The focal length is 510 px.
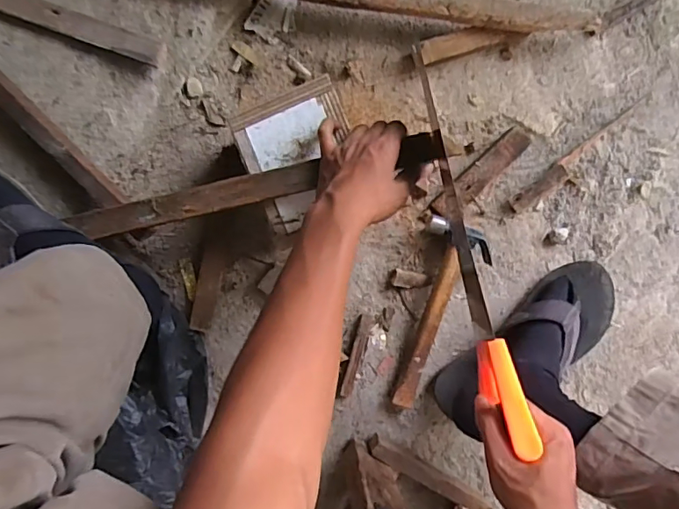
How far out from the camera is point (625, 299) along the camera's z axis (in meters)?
0.673

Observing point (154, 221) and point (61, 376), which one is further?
point (154, 221)

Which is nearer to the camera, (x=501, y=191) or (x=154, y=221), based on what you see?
(x=154, y=221)

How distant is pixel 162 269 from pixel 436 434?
16.53 inches

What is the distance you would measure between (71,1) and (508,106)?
543 mm

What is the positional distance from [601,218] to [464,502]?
41.3cm

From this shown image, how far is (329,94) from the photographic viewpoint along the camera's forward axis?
54.6cm

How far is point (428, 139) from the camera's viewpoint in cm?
52.3

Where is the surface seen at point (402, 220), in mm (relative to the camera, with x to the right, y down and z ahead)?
(82, -44, 660)

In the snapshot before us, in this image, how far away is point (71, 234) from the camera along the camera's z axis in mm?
525

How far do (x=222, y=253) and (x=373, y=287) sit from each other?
0.199m

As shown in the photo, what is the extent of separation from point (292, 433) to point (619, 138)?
598 millimetres

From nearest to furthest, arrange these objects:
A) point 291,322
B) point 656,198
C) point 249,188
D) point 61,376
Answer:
point 61,376
point 291,322
point 249,188
point 656,198

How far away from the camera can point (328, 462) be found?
671 mm

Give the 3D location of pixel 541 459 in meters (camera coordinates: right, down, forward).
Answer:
(0.162, 0.165, 0.408)

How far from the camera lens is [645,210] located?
67.4 centimetres

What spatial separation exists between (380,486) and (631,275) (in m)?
0.428

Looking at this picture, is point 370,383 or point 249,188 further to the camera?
point 370,383

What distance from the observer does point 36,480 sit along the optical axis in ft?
0.694

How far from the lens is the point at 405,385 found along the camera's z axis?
646 mm

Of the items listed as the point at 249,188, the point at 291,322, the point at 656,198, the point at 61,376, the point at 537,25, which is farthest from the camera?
the point at 656,198

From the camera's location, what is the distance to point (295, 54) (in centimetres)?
63.7

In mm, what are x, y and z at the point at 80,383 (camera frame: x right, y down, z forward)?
(-155, 77, 304)
